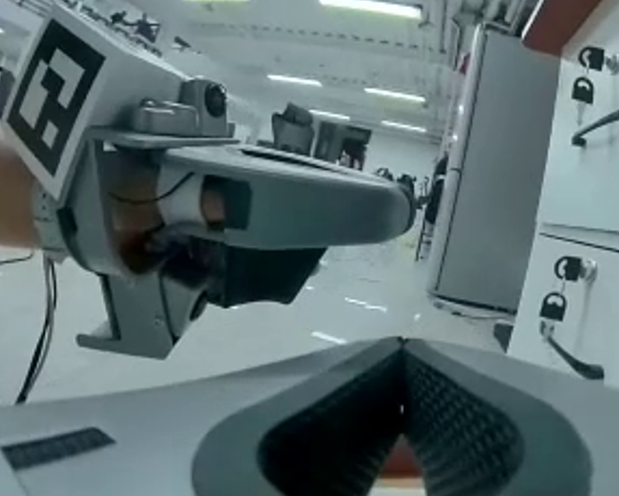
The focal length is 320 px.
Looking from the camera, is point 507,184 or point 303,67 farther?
point 303,67

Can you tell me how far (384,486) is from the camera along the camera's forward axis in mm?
417

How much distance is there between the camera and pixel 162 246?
0.155 m

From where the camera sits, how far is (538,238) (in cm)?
34.0

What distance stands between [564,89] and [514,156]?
130.6 cm

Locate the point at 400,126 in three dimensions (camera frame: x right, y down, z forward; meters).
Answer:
(1.544, -2.153, 5.341)

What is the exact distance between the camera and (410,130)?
526.2cm

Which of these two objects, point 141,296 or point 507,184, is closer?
point 141,296

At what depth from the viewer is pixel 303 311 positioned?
4.158 ft

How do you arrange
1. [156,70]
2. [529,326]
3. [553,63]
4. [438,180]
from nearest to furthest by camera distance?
[156,70], [529,326], [553,63], [438,180]

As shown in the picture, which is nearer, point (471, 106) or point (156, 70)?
point (156, 70)

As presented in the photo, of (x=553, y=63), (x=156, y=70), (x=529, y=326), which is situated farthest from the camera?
(x=553, y=63)

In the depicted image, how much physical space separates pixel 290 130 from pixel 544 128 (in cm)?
224.4

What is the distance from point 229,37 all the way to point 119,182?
6.123 m

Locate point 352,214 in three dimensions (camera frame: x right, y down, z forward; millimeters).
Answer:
(17, -13, 130)

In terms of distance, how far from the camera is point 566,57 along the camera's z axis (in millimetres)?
290

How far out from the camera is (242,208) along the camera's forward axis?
13.0 centimetres

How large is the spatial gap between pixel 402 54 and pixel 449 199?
3726 millimetres

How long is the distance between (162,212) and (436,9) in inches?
166.18

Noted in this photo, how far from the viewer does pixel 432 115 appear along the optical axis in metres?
4.778

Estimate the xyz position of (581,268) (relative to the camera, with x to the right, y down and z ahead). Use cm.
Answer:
(21.4, 2.7, 20.6)

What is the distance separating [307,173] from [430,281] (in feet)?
5.350

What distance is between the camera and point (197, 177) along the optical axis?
13.1 centimetres
